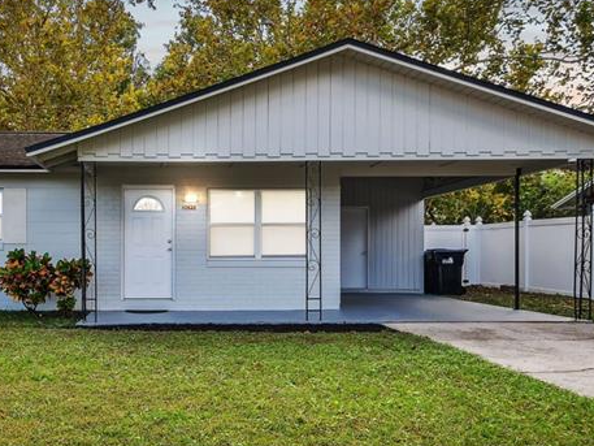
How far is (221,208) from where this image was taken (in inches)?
459

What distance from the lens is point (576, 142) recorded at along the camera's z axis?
1121cm

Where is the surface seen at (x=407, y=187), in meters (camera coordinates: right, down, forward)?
(2.66, -0.86, 16.76)

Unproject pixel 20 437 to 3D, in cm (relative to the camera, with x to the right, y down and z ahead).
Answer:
(-198, 154, 405)

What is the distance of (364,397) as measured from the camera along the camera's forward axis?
570cm

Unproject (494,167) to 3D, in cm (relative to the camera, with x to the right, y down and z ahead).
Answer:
(356, -101, 1269)

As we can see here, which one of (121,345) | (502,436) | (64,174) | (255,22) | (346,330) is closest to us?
(502,436)

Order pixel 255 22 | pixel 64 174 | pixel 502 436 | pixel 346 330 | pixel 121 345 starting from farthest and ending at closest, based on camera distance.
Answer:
pixel 255 22 > pixel 64 174 > pixel 346 330 > pixel 121 345 > pixel 502 436

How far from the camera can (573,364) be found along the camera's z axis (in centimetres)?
784

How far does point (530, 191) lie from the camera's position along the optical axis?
1035 inches

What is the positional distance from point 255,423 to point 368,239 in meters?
12.5

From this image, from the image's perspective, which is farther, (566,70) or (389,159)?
(566,70)

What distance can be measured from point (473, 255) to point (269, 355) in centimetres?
1346

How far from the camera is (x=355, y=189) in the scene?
55.1ft

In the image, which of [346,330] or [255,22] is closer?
[346,330]

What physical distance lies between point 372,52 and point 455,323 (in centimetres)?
464

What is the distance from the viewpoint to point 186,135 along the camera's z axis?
32.4ft

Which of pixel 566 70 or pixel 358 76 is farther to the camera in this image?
pixel 566 70

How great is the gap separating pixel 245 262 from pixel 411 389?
19.8 ft

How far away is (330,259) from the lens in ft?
39.4

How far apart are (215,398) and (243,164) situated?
663 centimetres

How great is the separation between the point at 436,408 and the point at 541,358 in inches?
128

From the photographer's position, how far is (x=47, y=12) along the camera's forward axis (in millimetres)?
21425
